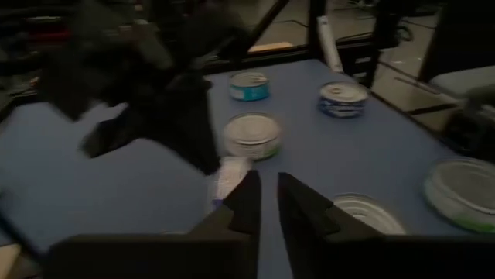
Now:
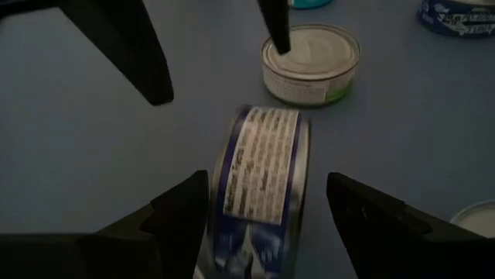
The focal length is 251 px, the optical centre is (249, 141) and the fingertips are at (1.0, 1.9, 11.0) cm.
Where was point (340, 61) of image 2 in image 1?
[270, 133]
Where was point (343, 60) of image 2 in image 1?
[271, 133]
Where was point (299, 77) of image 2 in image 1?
[246, 143]
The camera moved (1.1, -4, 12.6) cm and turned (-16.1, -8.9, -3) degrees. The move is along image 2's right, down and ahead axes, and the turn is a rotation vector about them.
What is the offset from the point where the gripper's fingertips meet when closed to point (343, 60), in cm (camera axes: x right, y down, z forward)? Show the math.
Match in image 1: (271, 133)
Lens distortion: small
Without the rotation = (271, 133) rotated by (16.1, 8.9, 3) degrees = (316, 61)
Disparity in x = 316 - 343 = -27 px
Pixels from centre = 316 - 249 = 67 px
Depth = (focal length * move right - pixels from centre * move ahead) / disparity = (251 * 1.1 - 67 * 12.6) / (-27) = (276.1 - 844.2) / (-27) = -568.1 / (-27) = 21.0 cm
Right of the camera = (x - centre x) * depth / focal length = (343 - 249) * 21.0 / 251 = 7.9 cm
Down from the camera = (y - centre y) * depth / focal length = (60 - 141) * 21.0 / 251 = -6.8 cm
Offset = (right, down, depth) - fingertips = (7.9, -6.8, 21.0) - (1.0, 1.9, 11.0) = (6.9, -8.7, 10.0) cm
Between the fingers? no
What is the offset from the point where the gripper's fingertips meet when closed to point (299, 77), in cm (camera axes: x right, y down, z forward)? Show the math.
Match in image 1: (246, 143)
Lens distortion: small
Without the rotation = (246, 143) rotated by (16.1, 8.9, 3) degrees = (288, 71)
Disparity in x = 288 - 299 = -11 px
Pixels from centre = 288 - 249 = 39 px
Depth = (focal length * move right - pixels from centre * move ahead) / disparity = (251 * 1.1 - 39 * 12.6) / (-11) = (276.1 - 491.4) / (-11) = -215.3 / (-11) = 19.6 cm
Right of the camera = (x - centre x) * depth / focal length = (299 - 249) * 19.6 / 251 = 3.9 cm
Down from the camera = (y - centre y) * depth / focal length = (77 - 141) * 19.6 / 251 = -5.0 cm
Offset = (right, down, depth) - fingertips = (3.9, -5.0, 19.6) - (1.0, 1.9, 11.0) = (2.9, -6.9, 8.6) cm
Between the fingers? no
